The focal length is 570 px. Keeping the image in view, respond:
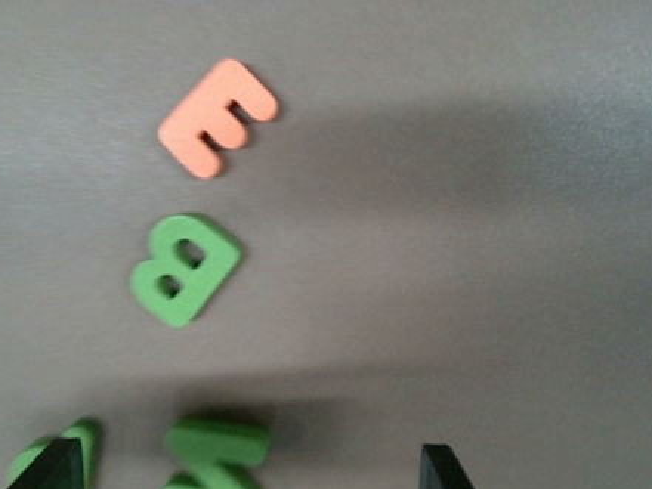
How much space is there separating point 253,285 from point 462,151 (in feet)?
0.24

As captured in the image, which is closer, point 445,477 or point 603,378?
point 445,477

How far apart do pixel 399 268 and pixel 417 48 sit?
0.213 feet

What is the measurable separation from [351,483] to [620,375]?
0.300ft

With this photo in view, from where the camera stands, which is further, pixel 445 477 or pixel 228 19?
pixel 228 19

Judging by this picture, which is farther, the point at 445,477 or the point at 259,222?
the point at 259,222

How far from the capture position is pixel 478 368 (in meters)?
0.18

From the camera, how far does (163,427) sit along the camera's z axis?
0.18m

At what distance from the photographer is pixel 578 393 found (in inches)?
7.23

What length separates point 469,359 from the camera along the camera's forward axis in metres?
0.18

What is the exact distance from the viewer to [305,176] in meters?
0.17

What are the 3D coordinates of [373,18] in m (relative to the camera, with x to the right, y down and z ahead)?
(0.013, -0.065, 0.167)

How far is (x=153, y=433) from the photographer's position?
18.4 cm

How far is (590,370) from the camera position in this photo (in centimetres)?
18.3

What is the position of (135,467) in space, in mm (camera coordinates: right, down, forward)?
(-64, 74, 185)

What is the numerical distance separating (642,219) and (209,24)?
0.14m

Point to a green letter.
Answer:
[86,432]

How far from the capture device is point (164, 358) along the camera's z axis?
0.592 ft
